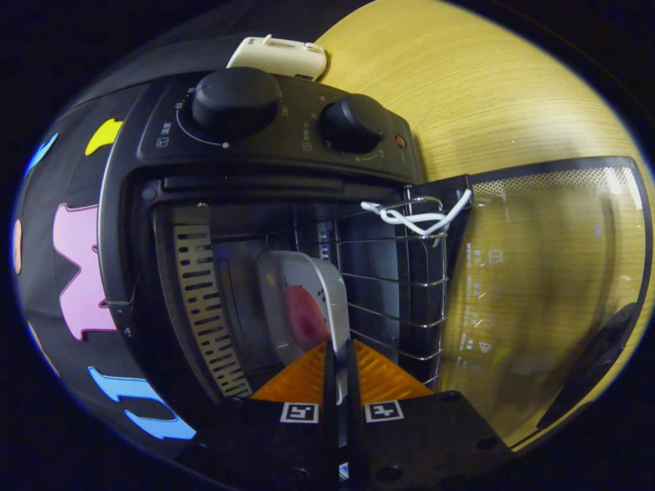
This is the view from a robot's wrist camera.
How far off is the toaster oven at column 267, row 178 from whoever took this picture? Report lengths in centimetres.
I'd say 9.0 centimeters.
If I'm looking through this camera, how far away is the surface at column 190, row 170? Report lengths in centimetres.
Looks like 6.9 centimeters.
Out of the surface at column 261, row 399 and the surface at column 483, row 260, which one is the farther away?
The surface at column 483, row 260 lies farther out.
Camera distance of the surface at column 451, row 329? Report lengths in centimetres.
Somewhere near 14.3 centimeters.
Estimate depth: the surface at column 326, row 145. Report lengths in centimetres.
Roughly 9.8 centimeters from the viewpoint.
